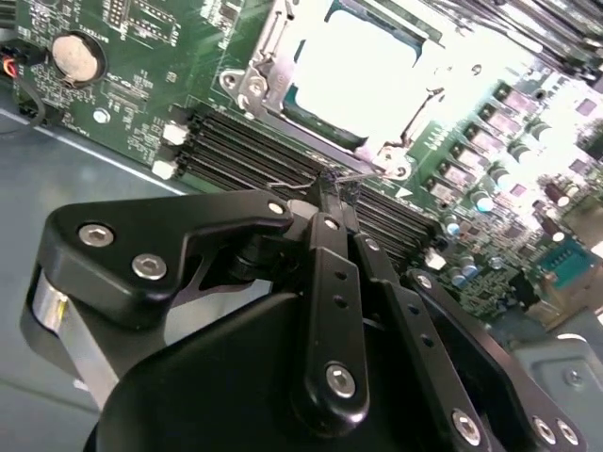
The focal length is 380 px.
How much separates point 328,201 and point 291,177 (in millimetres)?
58

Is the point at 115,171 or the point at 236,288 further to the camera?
the point at 115,171

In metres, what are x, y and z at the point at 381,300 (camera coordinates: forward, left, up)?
(0.097, -0.021, -0.020)

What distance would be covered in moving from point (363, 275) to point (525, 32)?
0.410ft

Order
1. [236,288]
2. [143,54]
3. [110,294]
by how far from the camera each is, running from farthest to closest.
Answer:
[143,54] > [236,288] > [110,294]

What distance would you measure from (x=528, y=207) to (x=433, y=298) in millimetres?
121

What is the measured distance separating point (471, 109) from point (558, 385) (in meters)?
0.132

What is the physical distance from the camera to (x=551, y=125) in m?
0.171

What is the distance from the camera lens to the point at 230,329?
0.072 metres

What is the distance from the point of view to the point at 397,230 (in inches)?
8.15

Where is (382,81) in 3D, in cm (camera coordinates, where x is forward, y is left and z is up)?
(16.0, -3.5, 6.1)

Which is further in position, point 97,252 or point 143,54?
point 143,54

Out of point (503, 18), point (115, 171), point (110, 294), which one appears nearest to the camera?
point (110, 294)

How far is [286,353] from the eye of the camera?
72mm

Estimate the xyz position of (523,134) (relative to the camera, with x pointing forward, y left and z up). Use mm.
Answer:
(174, -105, 42)

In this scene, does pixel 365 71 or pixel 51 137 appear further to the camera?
pixel 51 137

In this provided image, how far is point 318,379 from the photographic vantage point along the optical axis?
6.1 cm

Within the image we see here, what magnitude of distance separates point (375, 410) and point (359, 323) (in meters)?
0.017

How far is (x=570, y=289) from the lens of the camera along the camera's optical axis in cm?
20.2

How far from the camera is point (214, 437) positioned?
53 millimetres

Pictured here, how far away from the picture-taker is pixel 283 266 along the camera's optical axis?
0.370 feet

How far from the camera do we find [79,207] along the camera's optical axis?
0.251 feet

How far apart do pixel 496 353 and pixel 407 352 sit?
0.034 metres
